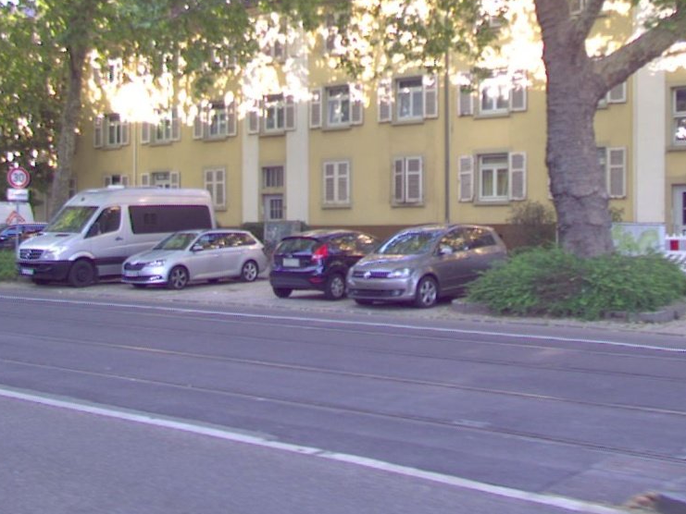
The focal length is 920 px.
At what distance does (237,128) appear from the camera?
128 ft

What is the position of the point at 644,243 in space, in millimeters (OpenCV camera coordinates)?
(6179, -280, 18830)

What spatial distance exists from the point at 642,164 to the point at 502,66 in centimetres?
601

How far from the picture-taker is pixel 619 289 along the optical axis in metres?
15.2

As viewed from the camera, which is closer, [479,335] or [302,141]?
[479,335]

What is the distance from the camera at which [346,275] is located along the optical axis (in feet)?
58.8

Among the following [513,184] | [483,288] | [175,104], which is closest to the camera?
[483,288]

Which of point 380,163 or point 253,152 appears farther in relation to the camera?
point 253,152

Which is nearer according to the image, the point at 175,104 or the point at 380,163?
the point at 380,163

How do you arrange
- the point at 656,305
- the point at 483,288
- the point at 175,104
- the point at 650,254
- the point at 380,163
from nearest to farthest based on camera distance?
the point at 656,305 → the point at 483,288 → the point at 650,254 → the point at 380,163 → the point at 175,104

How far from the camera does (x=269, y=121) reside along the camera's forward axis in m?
38.4

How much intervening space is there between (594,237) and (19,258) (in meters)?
14.8

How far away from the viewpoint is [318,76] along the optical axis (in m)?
36.1

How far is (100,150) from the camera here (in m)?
44.5

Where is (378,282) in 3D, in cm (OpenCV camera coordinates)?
(66, 47, 1749)

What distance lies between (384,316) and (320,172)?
20.8 metres

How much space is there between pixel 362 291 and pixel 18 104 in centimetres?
2898

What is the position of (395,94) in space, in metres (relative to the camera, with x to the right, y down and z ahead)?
(1.95, -5.87, 34.04)

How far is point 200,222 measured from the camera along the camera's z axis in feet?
88.8

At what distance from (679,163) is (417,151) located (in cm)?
952

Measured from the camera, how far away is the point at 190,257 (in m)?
23.5

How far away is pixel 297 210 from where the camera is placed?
3671cm

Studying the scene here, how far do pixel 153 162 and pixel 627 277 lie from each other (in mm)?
30370
